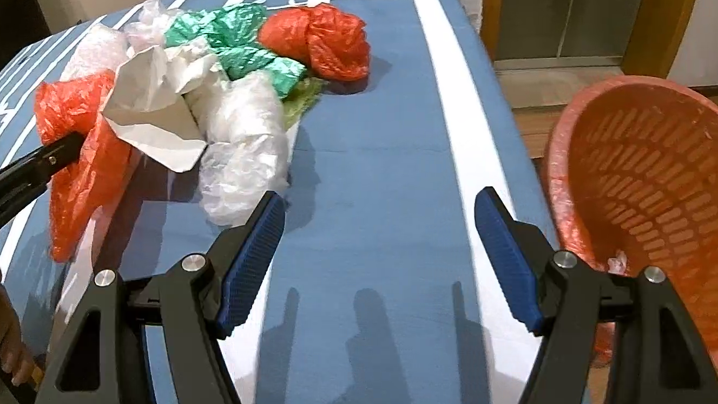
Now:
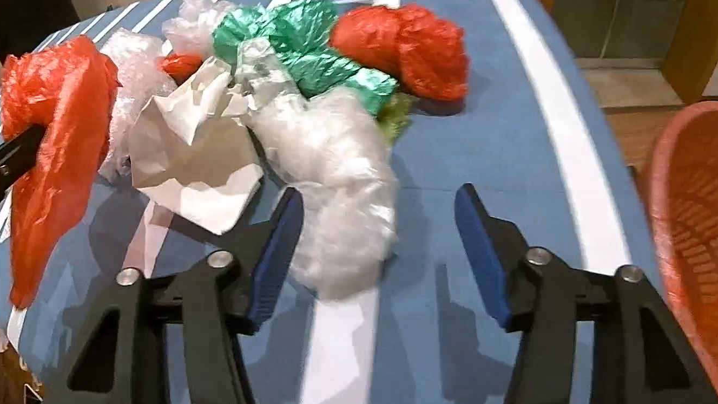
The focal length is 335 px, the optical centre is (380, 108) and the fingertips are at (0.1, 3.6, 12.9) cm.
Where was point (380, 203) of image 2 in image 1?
[266, 152]
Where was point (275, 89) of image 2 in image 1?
[209, 77]
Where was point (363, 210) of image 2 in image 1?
[253, 158]
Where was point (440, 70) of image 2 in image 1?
[342, 55]
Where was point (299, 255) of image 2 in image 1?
[208, 197]
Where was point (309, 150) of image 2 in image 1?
[222, 118]
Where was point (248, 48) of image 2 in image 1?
[191, 46]
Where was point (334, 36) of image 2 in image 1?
[261, 33]
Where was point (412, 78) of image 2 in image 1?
[319, 63]
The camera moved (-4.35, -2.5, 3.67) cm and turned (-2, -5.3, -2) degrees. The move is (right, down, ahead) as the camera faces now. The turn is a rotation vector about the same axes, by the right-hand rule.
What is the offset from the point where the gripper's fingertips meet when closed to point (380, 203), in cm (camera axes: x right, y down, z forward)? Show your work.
Match in image 1: (266, 152)
Lens distortion: too large to triangulate
Estimated depth ≈ 13.6 cm
Right of the camera = (x - centre x) * depth / focal length = (380 - 380) * 13.6 / 335 = 0.0 cm
Down from the camera = (y - centre y) * depth / focal length = (203 - 108) * 13.6 / 335 = 3.9 cm
From the fingertips = (right, down, depth) - fingertips = (0.0, 3.9, 13.6) - (0.1, 3.6, 12.9) = (-0.1, 0.3, 0.7) cm
Between the fingers? maybe
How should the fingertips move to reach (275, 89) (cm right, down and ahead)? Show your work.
Match in image 1: (209, 77)
Lens distortion: too large to triangulate
Estimated depth ≈ 18.1 cm
Right of the camera ≈ -5.9 cm
Down from the camera ≈ -1.1 cm
From the fingertips = (right, down, depth) - fingertips = (-5.9, -1.1, 18.1) - (0.1, 3.6, 12.9) = (-6.0, -4.7, 5.2) cm
Between the fingers? no
